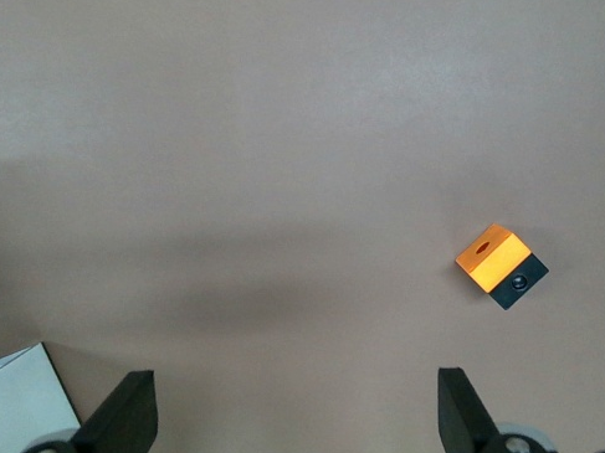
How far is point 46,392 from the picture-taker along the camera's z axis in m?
0.670

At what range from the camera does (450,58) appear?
0.588 m

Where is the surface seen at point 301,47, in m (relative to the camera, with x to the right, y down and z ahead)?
(-0.001, -0.228, 0.602)

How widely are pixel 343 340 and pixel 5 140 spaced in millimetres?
530

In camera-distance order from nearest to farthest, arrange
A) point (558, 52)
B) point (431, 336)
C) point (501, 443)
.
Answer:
point (501, 443) < point (558, 52) < point (431, 336)

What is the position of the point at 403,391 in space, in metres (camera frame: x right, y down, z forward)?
(0.141, 0.231, 0.675)

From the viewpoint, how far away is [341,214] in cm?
63.6

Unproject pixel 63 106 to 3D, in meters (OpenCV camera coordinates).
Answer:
(-0.314, -0.160, 0.641)

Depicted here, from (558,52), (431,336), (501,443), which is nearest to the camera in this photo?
(501,443)

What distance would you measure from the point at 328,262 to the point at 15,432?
0.428 meters

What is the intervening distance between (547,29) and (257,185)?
16.46 inches

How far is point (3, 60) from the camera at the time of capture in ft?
2.088

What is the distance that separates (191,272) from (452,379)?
554mm

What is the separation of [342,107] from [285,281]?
244mm

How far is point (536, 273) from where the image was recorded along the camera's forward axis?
555 mm

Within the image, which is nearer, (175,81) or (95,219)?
(175,81)

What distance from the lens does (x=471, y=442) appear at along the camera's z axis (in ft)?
0.379

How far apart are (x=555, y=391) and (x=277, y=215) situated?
45.6 centimetres

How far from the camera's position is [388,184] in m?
0.624

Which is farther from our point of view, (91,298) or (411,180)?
(91,298)

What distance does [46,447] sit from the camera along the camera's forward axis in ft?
0.371

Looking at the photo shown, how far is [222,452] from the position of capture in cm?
71.4

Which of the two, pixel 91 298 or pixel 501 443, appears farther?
pixel 91 298
